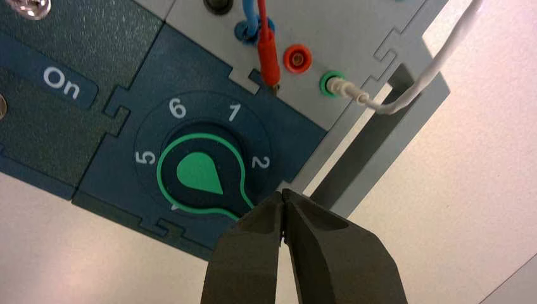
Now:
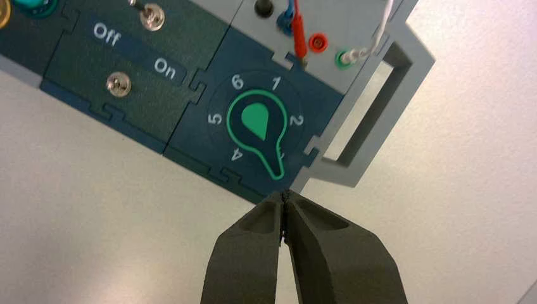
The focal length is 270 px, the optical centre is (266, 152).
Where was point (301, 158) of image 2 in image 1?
hidden
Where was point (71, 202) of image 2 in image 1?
out of view
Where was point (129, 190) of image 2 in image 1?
[50, 208]
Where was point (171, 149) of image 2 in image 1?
[84, 195]
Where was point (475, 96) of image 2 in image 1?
[473, 112]
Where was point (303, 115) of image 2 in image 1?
[269, 156]
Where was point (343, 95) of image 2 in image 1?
[326, 131]
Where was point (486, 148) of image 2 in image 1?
[472, 169]
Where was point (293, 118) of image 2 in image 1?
[256, 159]
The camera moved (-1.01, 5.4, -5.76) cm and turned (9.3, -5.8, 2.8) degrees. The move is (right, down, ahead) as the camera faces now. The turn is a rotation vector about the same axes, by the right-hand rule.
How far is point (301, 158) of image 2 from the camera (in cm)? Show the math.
Same point in image 1: hidden, so can't triangulate
Depth by eye ≈ 21.0 cm
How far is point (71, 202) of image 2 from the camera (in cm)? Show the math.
Same point in image 1: out of view, so can't triangulate
Depth by eye ≈ 29.9 cm
